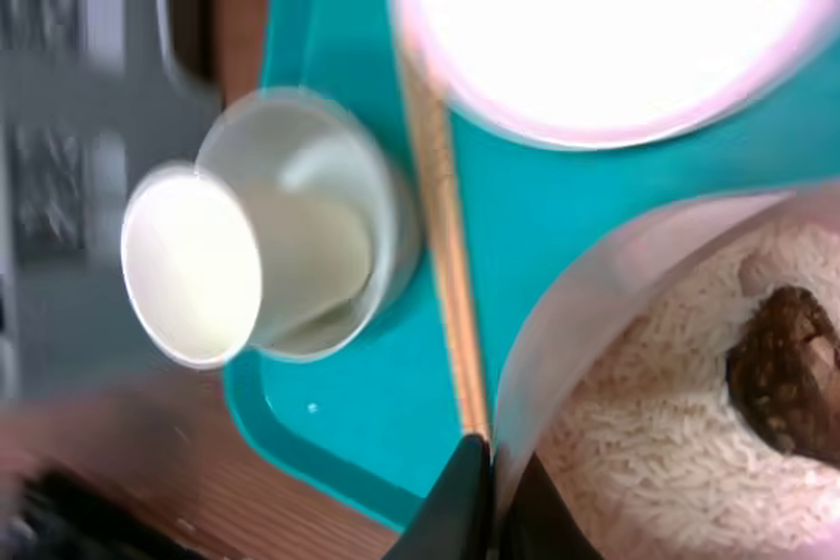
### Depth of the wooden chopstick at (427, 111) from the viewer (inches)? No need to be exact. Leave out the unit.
10

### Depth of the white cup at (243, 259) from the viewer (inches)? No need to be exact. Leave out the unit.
7

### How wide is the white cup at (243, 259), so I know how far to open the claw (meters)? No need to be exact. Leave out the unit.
0.09

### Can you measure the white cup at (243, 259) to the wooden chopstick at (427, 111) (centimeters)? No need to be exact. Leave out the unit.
11

